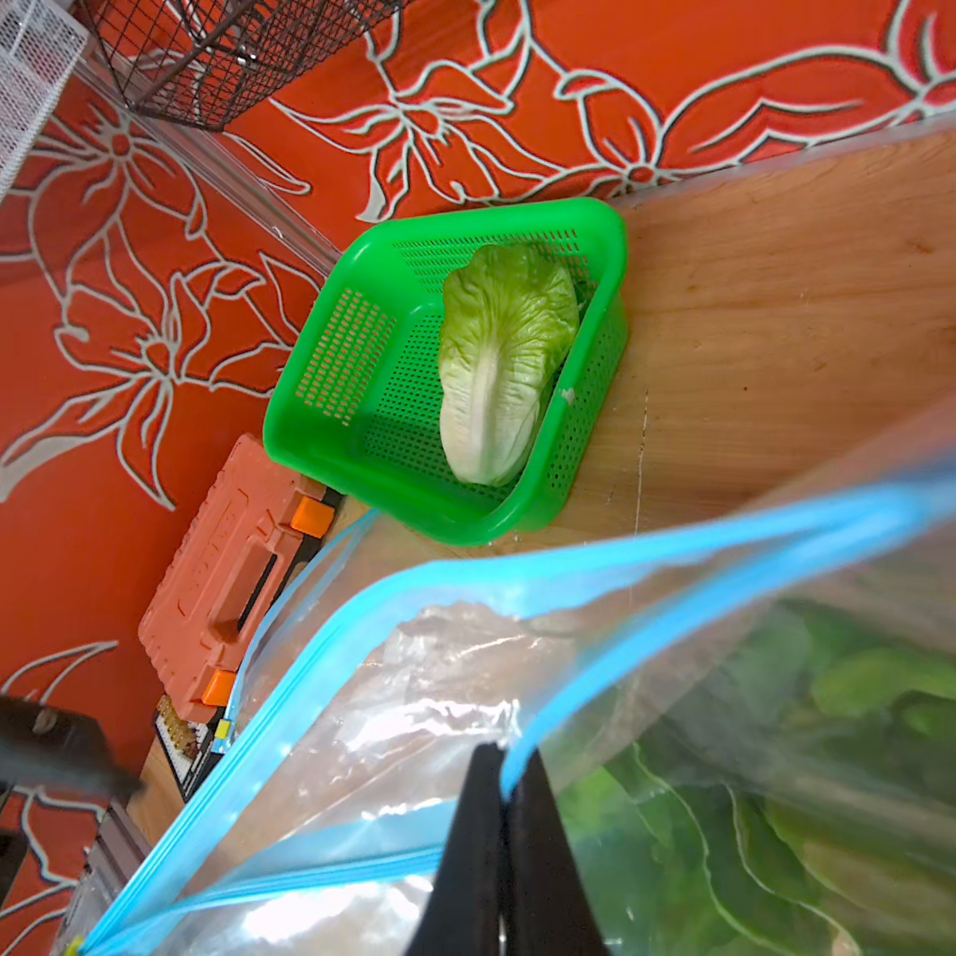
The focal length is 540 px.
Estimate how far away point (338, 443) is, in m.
0.62
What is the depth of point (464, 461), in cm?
43.8
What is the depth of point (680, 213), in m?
0.48
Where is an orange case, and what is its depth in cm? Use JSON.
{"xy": [229, 569], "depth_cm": 59.7}
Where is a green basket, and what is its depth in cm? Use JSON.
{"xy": [350, 423], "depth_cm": 63.7}
